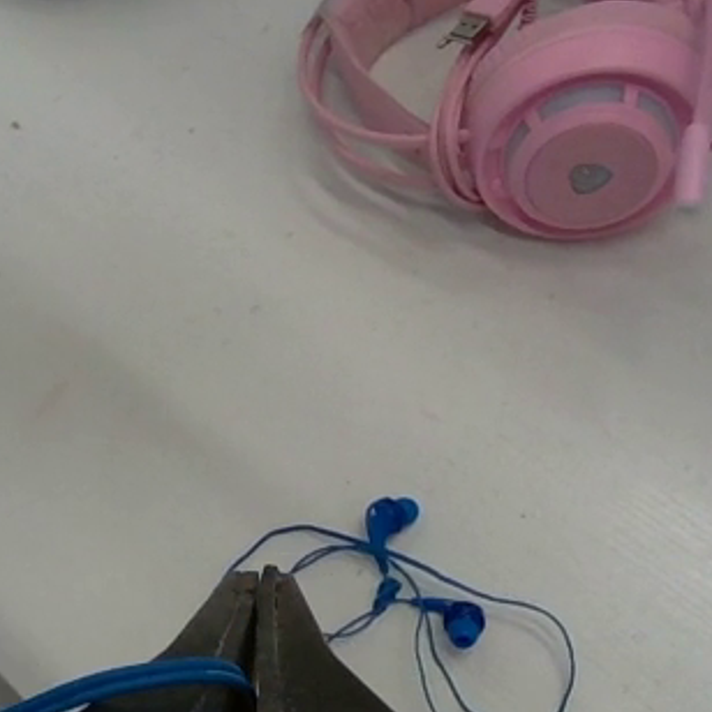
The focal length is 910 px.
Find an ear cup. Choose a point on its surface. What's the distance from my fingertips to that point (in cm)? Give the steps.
Where the fingertips would meet: pixel (258, 595), depth ≈ 14.9 cm
Ear cup: pixel (581, 98), depth ≈ 35.2 cm
Forward = object depth - fingertip depth = 35.2 - 14.9 = 20.3 cm
Right of the fingertips ≈ 11.8 cm
Down from the fingertips ≈ -17.2 cm
Straight-line distance = √(forward² + right² + down²) = √(20.3² + 11.8² + (-17.2)²) = 29.1 cm
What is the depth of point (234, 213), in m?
0.467
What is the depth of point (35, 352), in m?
0.450
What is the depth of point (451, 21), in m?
0.495
